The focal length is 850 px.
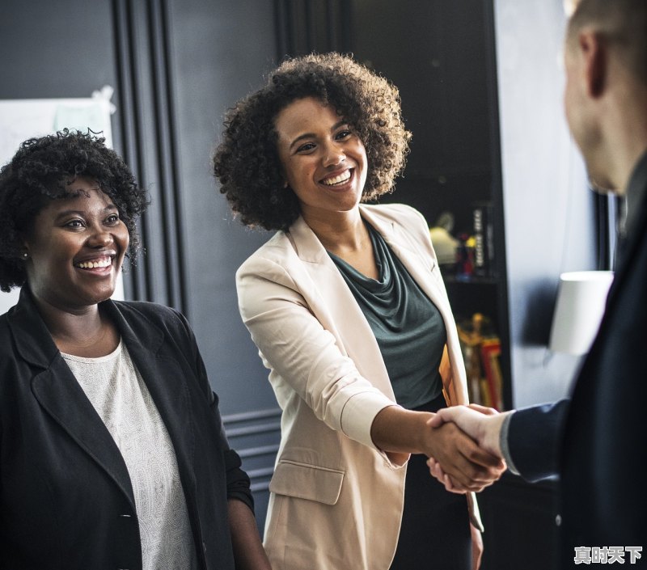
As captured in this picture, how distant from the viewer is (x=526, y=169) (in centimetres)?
334

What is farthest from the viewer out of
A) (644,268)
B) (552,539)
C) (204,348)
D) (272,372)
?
(204,348)

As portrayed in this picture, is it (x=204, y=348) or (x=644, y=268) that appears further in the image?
(x=204, y=348)

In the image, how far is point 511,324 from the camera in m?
3.35

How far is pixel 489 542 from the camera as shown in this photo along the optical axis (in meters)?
3.60

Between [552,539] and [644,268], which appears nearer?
[644,268]

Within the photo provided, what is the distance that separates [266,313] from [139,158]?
219 cm

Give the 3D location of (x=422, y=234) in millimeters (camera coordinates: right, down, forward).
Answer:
(253, -128, 2172)

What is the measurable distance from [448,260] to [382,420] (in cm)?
216

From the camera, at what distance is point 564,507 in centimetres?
108

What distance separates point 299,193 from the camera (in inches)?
79.9

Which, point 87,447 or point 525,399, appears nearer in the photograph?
point 87,447

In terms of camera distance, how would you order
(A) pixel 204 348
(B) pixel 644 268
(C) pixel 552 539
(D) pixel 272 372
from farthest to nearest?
(A) pixel 204 348 → (C) pixel 552 539 → (D) pixel 272 372 → (B) pixel 644 268

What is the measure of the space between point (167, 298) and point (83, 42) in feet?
3.89

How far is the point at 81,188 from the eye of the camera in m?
1.74

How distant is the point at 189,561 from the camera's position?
5.49ft

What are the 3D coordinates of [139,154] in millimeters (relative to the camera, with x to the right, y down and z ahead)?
(-828, -590, 3826)

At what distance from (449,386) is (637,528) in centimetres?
102

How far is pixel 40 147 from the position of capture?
5.80ft

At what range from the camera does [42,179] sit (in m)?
1.71

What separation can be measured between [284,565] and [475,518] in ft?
1.56

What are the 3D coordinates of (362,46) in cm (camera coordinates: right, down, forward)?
(19, -115, 408)

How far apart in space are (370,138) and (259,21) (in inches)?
82.8
